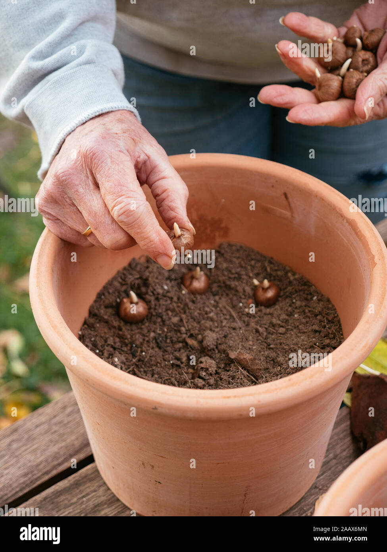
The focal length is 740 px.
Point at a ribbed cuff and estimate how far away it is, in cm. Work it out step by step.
Location: (72, 106)
Edges: (37, 134), (112, 74)
Span in pixels = √((112 − 37)² + (134 − 74)²) = 96 px
True span ≈ 8.5 cm
Depth = focal length × true span ÷ span in pixels = 740 × 8.5 ÷ 96 = 65.5 cm
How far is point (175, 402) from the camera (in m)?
0.53
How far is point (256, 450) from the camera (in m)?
0.57
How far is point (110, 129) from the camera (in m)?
0.63
